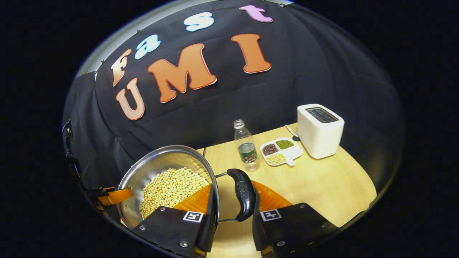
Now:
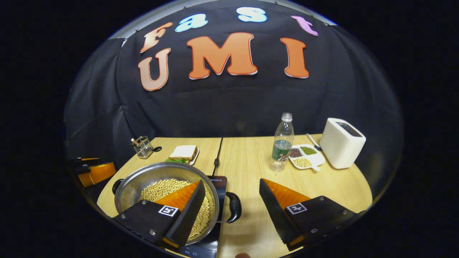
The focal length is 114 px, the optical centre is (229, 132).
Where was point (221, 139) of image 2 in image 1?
[204, 149]
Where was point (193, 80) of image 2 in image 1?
[165, 103]
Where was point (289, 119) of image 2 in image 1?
[241, 126]
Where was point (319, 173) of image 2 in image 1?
[296, 167]
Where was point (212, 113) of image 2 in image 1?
[191, 127]
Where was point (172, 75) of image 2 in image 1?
[147, 103]
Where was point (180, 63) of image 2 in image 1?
[149, 90]
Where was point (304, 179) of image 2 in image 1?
[279, 176]
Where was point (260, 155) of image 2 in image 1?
[237, 158]
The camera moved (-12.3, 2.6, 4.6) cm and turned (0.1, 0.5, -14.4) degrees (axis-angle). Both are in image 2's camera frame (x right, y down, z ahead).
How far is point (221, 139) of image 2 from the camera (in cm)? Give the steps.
Match in image 1: (204, 149)
Lens distortion: small
With the camera's turn undone = (204, 149) rotated by (-0.1, -0.5, 14.4) degrees = (199, 142)
Disparity in x = 199 - 221 = -22 px
Pixels from centre = 199 - 229 = -30 px
Depth = (focal length * move right - pixels from centre * move ahead) / disparity = (114 * (-12.3) - (-30) * 4.6) / (-22) = (-1402.2 - (-138)) / (-22) = -1264.2 / (-22) = 57.5 cm
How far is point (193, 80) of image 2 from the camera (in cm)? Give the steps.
Match in image 1: (165, 103)
Lens distortion: too large to triangulate
Depth by eye ≈ 47.4 cm
